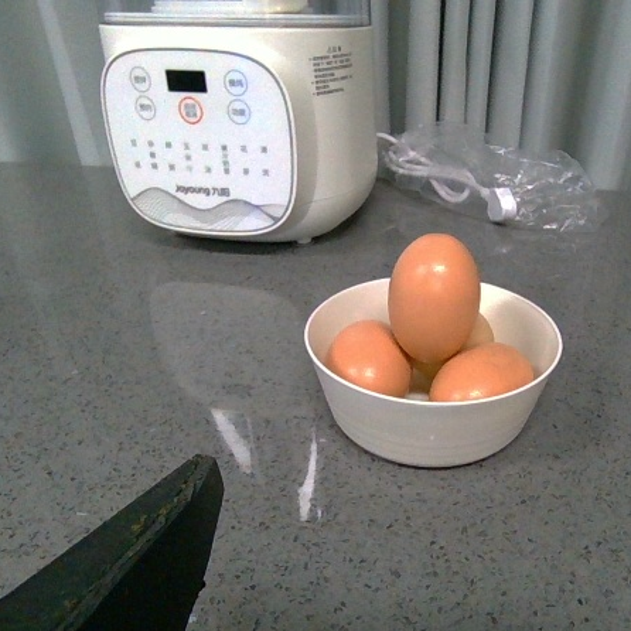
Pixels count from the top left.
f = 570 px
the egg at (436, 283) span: 5.9 centimeters
